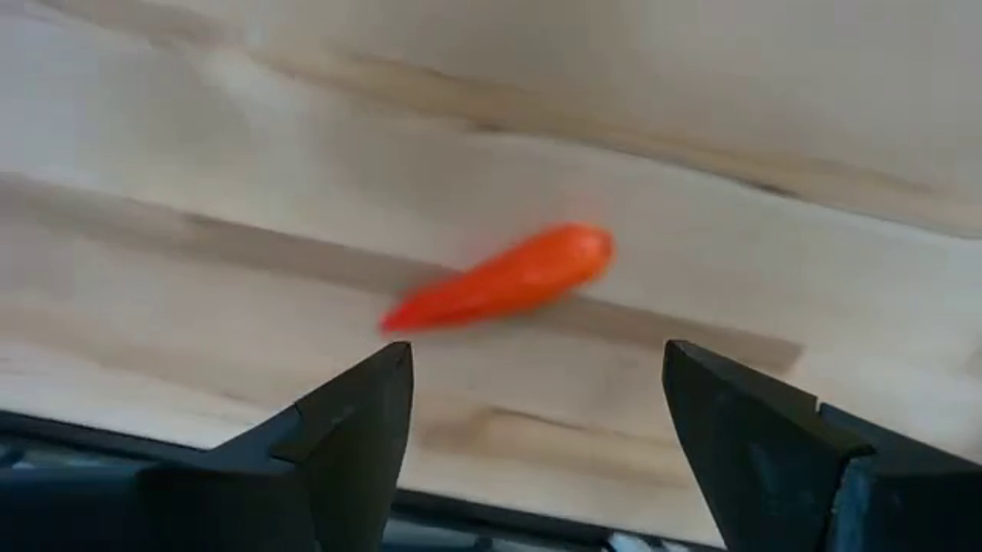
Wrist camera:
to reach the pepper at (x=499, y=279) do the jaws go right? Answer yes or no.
no
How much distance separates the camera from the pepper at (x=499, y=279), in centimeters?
11.1
